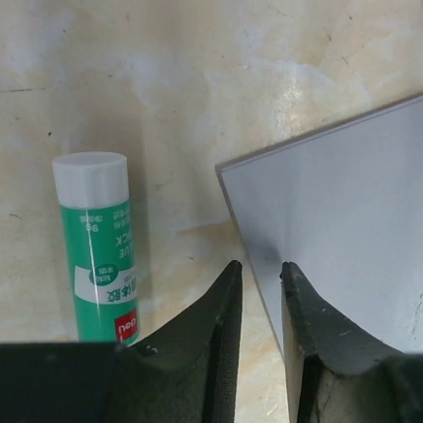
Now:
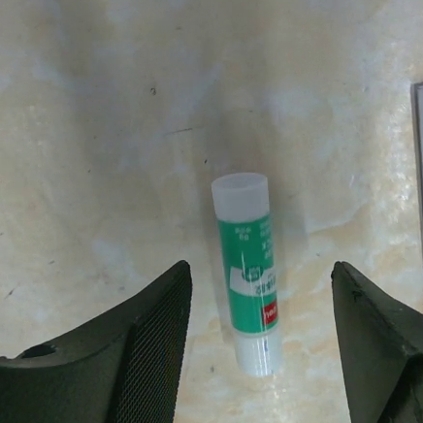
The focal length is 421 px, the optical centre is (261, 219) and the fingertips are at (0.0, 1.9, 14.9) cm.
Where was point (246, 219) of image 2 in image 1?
[96, 206]
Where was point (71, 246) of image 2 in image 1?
out of view
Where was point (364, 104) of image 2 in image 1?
[245, 84]
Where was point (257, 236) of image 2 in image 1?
[110, 227]
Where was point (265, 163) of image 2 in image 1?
[126, 142]
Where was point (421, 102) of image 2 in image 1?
[308, 89]
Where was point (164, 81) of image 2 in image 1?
out of view
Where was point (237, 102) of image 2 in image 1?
[92, 62]
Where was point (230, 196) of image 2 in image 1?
[75, 175]
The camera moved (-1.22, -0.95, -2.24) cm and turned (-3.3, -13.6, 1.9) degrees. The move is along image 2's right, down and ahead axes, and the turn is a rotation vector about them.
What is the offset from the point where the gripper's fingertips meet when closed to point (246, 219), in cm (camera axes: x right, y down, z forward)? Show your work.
Match in image 1: (96, 206)
Lens distortion: small
Without the rotation = (96, 206) rotated by (3.3, 13.6, -1.9) degrees = (202, 187)
Disparity in x = 202 - 246 = -44 px
Pixels from centre = 202 - 261 = -59 px
Depth = (focal length * move right - pixels from centre * move ahead) / disparity = (421 * (-1.22) - (-59) * (-2.24)) / (-44) = (-513.62 - 132.16) / (-44) = -645.78 / (-44) = 14.7 cm
Right of the camera = (x - centre x) * depth / focal length = (246 - 261) * 14.7 / 421 = -0.5 cm
Down from the camera = (y - centre y) * depth / focal length = (219 - 219) * 14.7 / 421 = 0.0 cm
Offset = (right, down, depth) - fingertips = (-0.5, 0.0, 14.7) - (0.0, 1.9, 14.9) = (-0.5, -1.9, -0.2) cm
Is that point where the fingertips would close? maybe
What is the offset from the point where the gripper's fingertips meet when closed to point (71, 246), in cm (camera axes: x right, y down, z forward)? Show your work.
Match in image 1: out of view, so can't triangulate
Depth by eye ≈ 16.3 cm
Right of the camera = (x - centre x) * depth / focal length = (71 - 261) * 16.3 / 421 = -7.4 cm
Down from the camera = (y - centre y) * depth / focal length = (246 - 219) * 16.3 / 421 = 1.0 cm
Offset = (right, down, depth) - fingertips = (-7.4, 1.0, 16.3) - (0.0, 1.9, 14.9) = (-7.4, -0.9, 1.4) cm
Is that point where the fingertips would close? no
